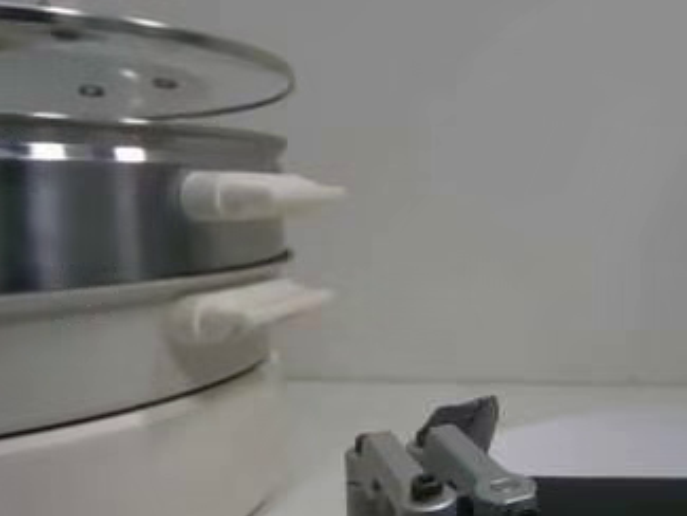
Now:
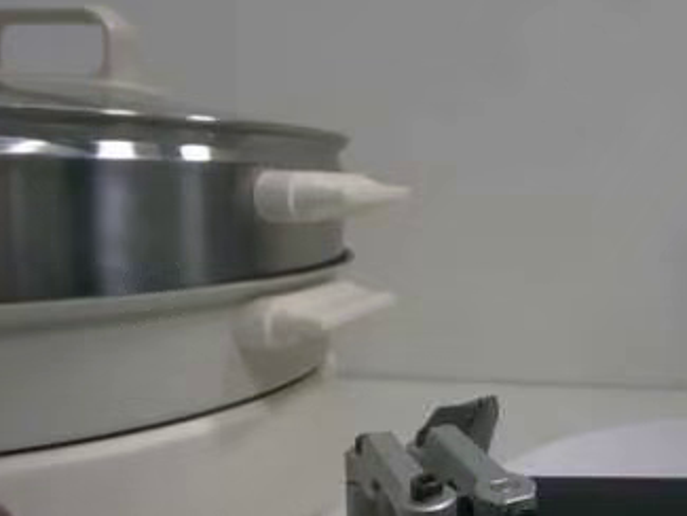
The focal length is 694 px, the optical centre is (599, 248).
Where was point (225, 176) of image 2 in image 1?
[156, 177]
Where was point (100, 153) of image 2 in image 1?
[30, 154]
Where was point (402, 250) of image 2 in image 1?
[359, 255]
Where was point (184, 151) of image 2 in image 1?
[118, 152]
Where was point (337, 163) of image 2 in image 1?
[275, 165]
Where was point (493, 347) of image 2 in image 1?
[450, 350]
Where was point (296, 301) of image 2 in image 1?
[229, 297]
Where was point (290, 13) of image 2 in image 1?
[246, 23]
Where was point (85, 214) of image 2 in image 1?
[12, 213]
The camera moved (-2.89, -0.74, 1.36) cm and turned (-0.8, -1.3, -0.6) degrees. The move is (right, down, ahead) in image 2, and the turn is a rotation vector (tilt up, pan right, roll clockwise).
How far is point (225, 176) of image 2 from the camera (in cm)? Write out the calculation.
In image 1: (156, 177)
Lens distortion: small
With the camera's turn undone = (156, 177) rotated by (0.8, 1.3, 0.6) degrees = (178, 164)
Parallax in x = 178 - 225 = -47 px
Pixels from centre = 178 - 599 = -421 px
Depth = (focal length * move right - pixels from centre * move ahead) / parallax = (694 * (-2.89) - (-421) * 1.36) / (-47) = (-2005.66 - (-572.56)) / (-47) = -1433.1 / (-47) = 30.5 cm
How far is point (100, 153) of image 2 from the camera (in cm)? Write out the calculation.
In image 1: (30, 154)
Lens distortion: too large to triangulate
Depth by eye ~ 26.5 cm
